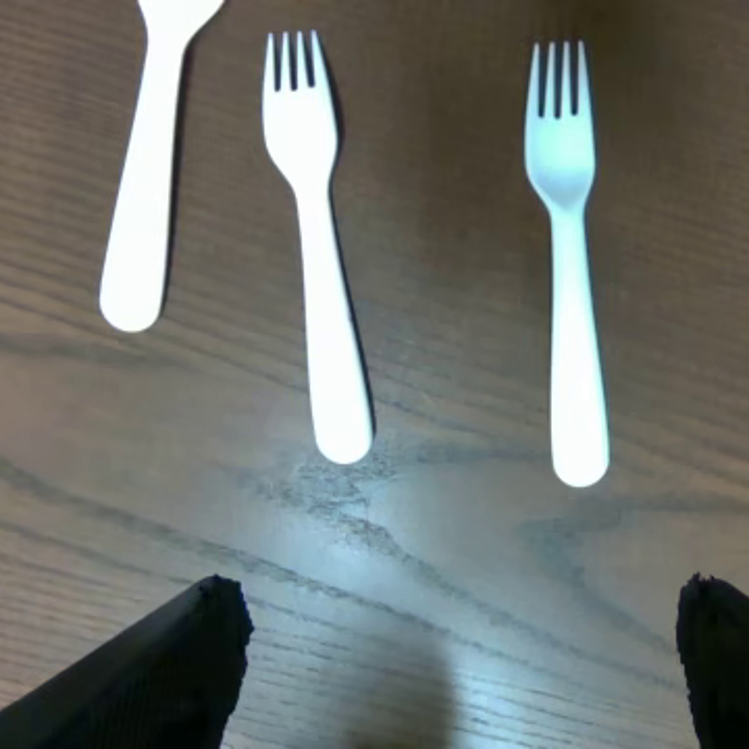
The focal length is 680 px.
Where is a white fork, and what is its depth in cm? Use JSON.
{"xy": [560, 127], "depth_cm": 24.4}
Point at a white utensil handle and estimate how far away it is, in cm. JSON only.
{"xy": [579, 419], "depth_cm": 26.1}
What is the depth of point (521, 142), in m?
0.249
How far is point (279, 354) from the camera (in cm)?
25.9
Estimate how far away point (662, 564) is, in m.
0.272
